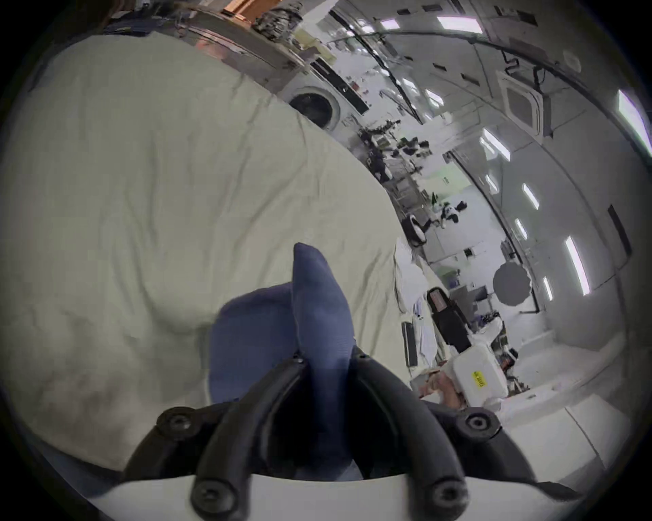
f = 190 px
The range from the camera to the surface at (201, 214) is 242 mm.
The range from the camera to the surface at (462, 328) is 237 mm.
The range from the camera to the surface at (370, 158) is 4206 mm.
